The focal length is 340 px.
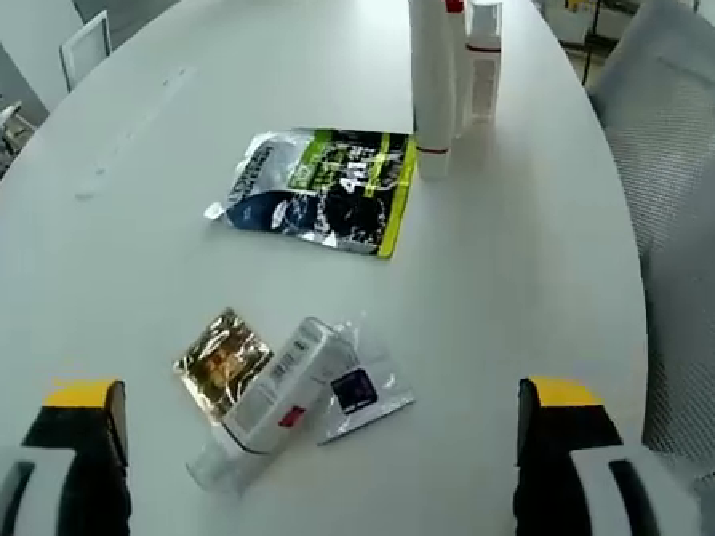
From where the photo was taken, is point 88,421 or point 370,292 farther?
point 370,292

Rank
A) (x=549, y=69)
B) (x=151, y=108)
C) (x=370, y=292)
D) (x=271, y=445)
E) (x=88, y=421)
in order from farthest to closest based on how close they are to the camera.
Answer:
1. (x=151, y=108)
2. (x=549, y=69)
3. (x=370, y=292)
4. (x=271, y=445)
5. (x=88, y=421)

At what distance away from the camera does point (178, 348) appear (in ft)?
0.71

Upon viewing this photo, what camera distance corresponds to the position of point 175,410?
19.5 centimetres

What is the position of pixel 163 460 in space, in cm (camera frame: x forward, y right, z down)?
(17.8, -12.7, 13.8)

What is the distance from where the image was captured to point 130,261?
0.26 metres

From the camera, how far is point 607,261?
200mm

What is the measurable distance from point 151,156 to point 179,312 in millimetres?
227

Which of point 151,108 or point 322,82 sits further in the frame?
point 151,108

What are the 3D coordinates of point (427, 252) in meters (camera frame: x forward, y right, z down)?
(0.227, 0.048, -0.010)

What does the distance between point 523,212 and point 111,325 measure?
34.8 cm

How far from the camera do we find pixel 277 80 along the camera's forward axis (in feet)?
1.19

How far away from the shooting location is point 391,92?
0.32 meters

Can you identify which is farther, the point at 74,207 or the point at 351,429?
the point at 74,207

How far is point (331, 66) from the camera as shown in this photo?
359 millimetres

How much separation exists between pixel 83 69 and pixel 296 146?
1.09 metres

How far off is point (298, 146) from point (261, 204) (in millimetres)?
68

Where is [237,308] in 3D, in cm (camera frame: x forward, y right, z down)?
(22.7, -8.4, 2.9)

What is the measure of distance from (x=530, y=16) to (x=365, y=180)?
17.94 inches

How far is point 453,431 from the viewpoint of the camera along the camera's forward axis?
17.2 centimetres

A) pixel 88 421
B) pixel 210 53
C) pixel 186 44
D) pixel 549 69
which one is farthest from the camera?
pixel 186 44

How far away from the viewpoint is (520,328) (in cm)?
19.3

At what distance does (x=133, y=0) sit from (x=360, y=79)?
10.234 ft
